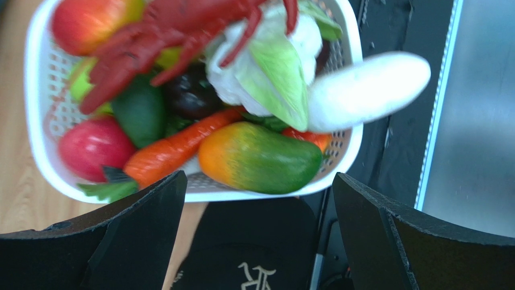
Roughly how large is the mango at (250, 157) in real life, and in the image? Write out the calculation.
True size: about 11.4 cm
Edges: (202, 142), (313, 178)
Apparent size = sqrt((313 - 202)^2 + (178 - 142)^2) = 117 px
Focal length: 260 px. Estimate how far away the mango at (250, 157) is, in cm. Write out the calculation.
Depth = focal length * true size / apparent size = 260 * 11.4 / 117 = 25.3 cm
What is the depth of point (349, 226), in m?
0.121
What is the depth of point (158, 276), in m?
0.109
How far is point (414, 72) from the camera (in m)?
0.223
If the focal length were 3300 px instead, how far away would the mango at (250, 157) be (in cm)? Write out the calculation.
Depth = focal length * true size / apparent size = 3300 * 11.4 / 117 = 321.5 cm
